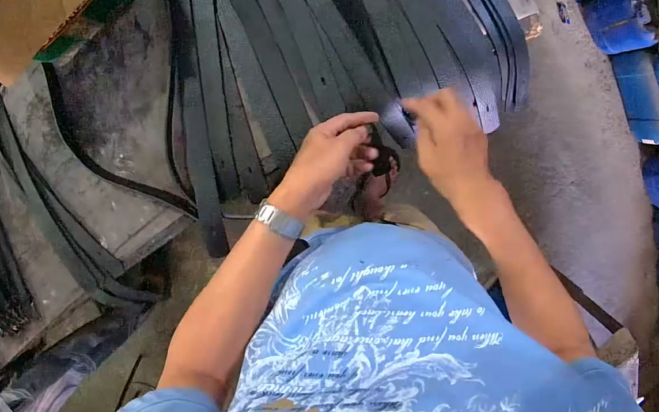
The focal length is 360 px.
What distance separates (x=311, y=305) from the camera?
12.02 inches

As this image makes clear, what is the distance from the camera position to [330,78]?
1.574 ft

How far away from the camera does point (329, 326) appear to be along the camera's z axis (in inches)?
10.83

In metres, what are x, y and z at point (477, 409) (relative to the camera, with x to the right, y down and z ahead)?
(0.101, 0.135, 0.194)

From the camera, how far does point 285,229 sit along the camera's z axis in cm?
37.0

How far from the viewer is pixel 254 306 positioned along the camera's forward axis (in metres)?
0.350

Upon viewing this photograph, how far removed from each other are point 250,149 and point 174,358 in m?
0.310

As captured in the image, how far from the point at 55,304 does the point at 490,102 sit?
915mm

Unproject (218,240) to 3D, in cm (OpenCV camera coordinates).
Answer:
(-17.0, 5.2, 52.5)

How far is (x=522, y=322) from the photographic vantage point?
34.5cm

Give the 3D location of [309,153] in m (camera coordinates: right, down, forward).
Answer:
(-0.021, -0.057, 0.382)

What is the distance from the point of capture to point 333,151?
384mm

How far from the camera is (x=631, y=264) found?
1.539m

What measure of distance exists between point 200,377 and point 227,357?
1.41 inches

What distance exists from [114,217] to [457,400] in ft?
1.882

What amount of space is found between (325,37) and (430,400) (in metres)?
0.460

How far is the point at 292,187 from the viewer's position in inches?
14.37
